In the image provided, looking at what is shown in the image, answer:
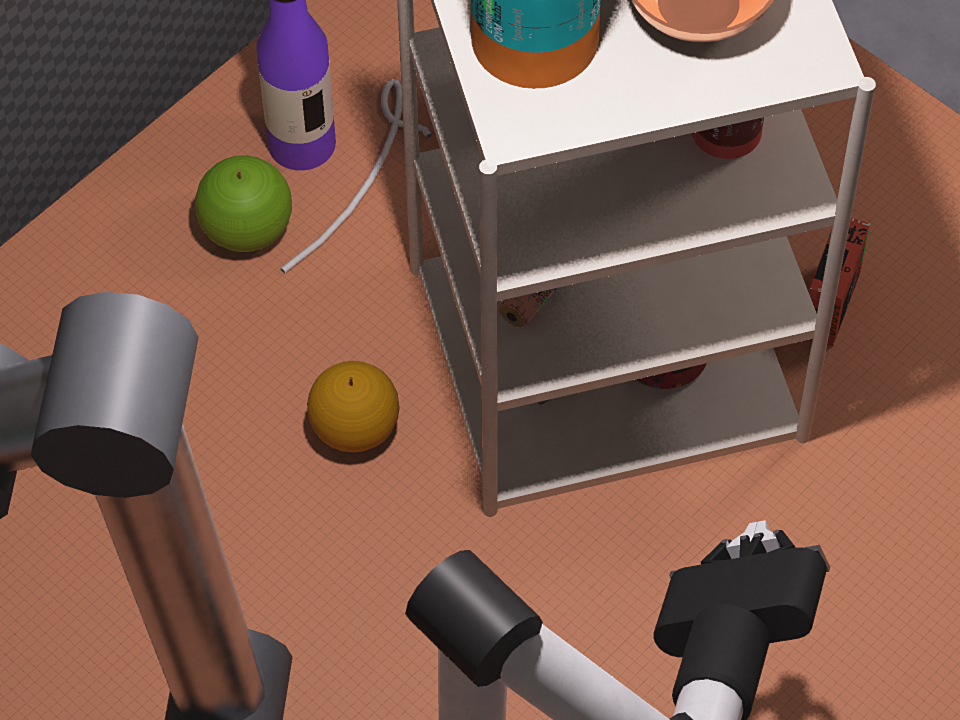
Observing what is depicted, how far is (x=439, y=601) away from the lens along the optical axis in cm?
172.4

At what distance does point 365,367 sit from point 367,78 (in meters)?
0.35

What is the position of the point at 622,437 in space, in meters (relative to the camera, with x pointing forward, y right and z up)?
(2.317, 0.117, -0.064)

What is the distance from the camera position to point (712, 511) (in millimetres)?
2295

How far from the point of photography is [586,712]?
177.7 centimetres

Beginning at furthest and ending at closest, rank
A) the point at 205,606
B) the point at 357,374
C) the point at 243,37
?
the point at 243,37 → the point at 357,374 → the point at 205,606

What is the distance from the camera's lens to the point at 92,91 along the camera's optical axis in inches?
104.11

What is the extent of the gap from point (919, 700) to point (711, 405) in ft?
0.99

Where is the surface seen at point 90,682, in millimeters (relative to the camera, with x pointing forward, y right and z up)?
(2218, -306, -253)

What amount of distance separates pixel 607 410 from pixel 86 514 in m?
0.43

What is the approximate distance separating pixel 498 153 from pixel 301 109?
53.7 cm

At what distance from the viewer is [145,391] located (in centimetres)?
160.5

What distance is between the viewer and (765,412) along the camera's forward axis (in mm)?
2329

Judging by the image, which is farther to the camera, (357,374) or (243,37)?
(243,37)

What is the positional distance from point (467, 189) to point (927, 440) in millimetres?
497

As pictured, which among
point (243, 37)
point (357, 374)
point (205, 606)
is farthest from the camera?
point (243, 37)

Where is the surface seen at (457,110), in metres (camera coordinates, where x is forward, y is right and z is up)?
(2.106, -0.017, 0.186)

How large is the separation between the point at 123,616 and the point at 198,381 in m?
0.22

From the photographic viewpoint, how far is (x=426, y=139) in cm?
249.2

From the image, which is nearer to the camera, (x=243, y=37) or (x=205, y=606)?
(x=205, y=606)

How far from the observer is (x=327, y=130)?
2.45 m

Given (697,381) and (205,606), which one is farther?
(697,381)

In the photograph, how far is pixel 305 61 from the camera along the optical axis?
92.63 inches
